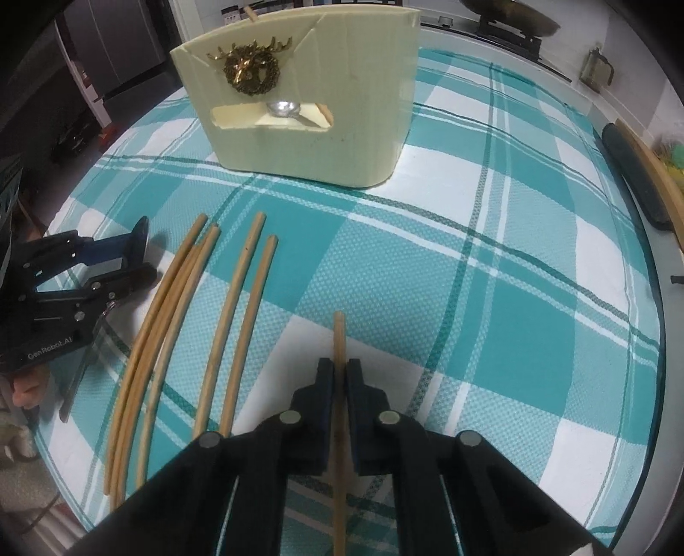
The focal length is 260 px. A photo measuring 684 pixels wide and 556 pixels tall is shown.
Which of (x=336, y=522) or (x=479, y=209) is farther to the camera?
(x=479, y=209)

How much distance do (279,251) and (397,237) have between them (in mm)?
73

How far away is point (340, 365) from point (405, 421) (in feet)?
0.197

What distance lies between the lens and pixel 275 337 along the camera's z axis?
0.451 ft

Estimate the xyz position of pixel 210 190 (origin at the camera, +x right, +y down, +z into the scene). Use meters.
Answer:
(-0.105, -0.088, 0.188)

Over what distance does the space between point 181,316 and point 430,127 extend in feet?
0.871

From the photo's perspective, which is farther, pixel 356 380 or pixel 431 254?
pixel 431 254

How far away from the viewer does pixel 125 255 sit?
141 millimetres

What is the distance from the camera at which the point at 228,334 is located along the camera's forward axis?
0.139m

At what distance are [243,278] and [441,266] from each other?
4.66 inches

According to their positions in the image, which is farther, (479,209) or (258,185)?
(258,185)

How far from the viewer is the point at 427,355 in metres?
0.128

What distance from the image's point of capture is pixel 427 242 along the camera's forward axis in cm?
15.4

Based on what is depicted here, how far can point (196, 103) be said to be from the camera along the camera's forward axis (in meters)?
0.133

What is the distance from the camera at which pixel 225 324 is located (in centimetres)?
13.8

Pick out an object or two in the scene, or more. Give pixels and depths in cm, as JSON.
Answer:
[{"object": "lone chopstick", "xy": [338, 337], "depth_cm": 13.3}]

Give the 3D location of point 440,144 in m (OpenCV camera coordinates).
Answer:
(0.092, -0.135, 0.193)

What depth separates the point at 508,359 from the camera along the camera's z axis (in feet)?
0.398
